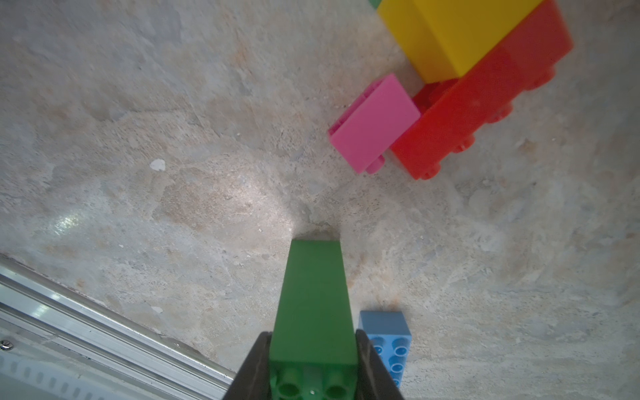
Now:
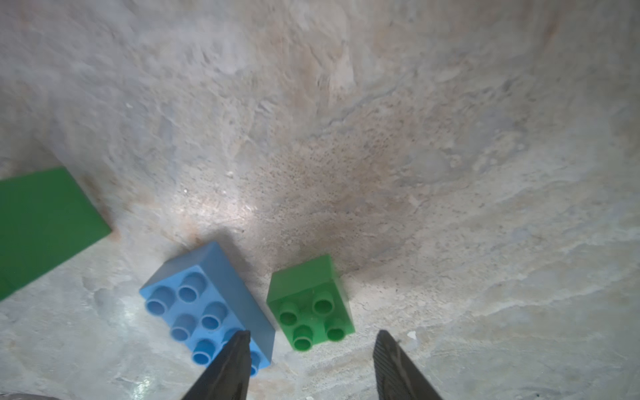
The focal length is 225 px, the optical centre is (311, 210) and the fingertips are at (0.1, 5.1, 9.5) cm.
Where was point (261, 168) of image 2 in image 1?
[460, 293]
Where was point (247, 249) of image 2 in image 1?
[415, 324]
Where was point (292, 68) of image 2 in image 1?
[513, 262]
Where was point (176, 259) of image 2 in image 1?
[372, 313]
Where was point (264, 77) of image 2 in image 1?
[497, 259]
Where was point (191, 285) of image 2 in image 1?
[406, 347]
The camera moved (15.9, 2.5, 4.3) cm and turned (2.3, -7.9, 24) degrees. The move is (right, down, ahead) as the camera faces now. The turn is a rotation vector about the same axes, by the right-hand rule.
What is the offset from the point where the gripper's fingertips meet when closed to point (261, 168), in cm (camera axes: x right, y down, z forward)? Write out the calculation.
Match in image 1: (460, 293)
Lens distortion: small
Corrected for the turn = (460, 293) rotated by (-2.3, 7.9, -24) degrees = (538, 230)
Shift in x = 538 - 261 = 277 px
Pixels from centre = 538 - 311 = 227 px
Depth = (focal length · move right - pixels from centre · move ahead) / shift = (225 · 15.9 - 227 · 4.3) / 277 = (3577.5 - 976.1) / 277 = 2601.4 / 277 = 9.4 cm
Right of the camera ≈ -2.1 cm
Down from the camera ≈ -1.6 cm
From the fingertips = (right, down, depth) - fingertips = (-2.1, -1.6, 9.4) - (0.1, 5.1, 9.5) = (-2.2, -6.7, -0.1) cm
Is that point where the fingertips would close? no
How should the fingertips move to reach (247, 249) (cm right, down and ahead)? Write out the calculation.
Match in image 1: (415, 324)
Lens distortion: small
Corrected for the turn = (415, 324) rotated by (-2.3, 7.9, -24) degrees = (502, 281)
Shift in x = 502 - 247 = 255 px
Pixels from centre = 502 - 311 = 191 px
Depth = (focal length · move right - pixels from centre · move ahead) / shift = (225 · 15.9 - 191 · 4.3) / 255 = (3577.5 - 821.3) / 255 = 2756.2 / 255 = 10.8 cm
Right of the camera ≈ -3.1 cm
Down from the camera ≈ 1.7 cm
From the fingertips = (right, down, depth) - fingertips = (-3.1, 1.7, 10.8) - (0.1, 5.1, 9.5) = (-3.2, -3.4, 1.3) cm
Is that point where the fingertips would close? no
